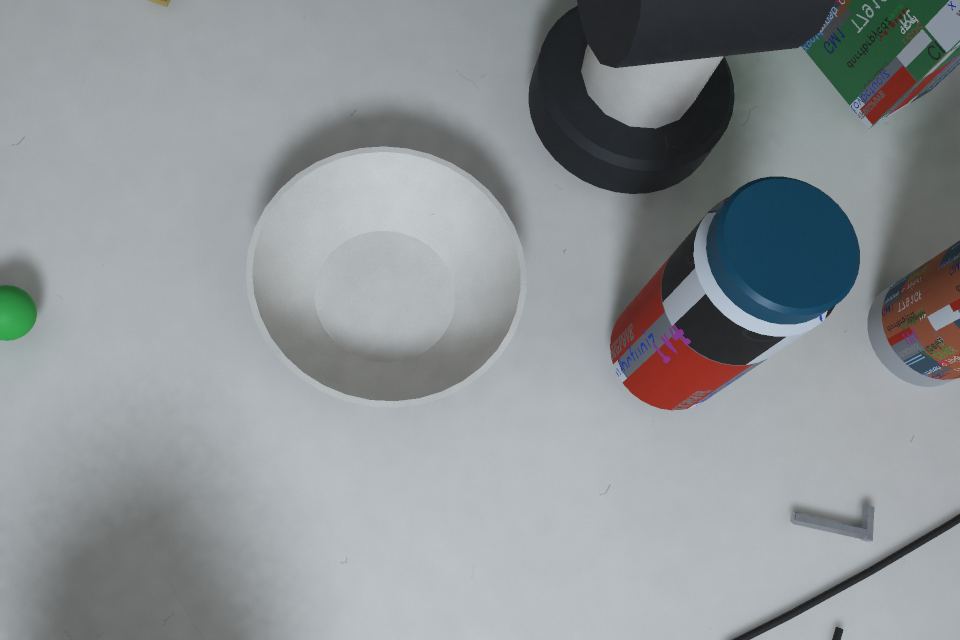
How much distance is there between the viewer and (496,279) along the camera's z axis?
48.1 cm

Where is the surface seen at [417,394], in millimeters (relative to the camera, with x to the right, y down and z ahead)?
(-29, 35, 448)

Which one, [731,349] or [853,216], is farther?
[853,216]

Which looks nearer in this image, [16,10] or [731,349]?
[731,349]

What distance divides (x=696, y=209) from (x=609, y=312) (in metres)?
0.082

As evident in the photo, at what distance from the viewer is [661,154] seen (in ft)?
1.646

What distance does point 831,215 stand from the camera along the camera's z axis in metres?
0.371

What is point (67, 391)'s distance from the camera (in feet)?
1.490

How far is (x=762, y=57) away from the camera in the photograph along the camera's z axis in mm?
574

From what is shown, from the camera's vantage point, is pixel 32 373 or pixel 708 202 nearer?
pixel 32 373

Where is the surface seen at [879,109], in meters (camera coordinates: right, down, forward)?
(0.229, -0.120, 0.553)

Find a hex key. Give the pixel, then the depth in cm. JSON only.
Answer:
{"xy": [839, 526], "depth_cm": 48.1}

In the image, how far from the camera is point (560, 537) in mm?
465

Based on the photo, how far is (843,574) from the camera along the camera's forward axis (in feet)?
1.573

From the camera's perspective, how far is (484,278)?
48.6cm

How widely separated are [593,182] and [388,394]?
16.7cm

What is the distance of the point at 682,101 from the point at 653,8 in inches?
3.97

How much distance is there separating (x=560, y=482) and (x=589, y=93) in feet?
0.661
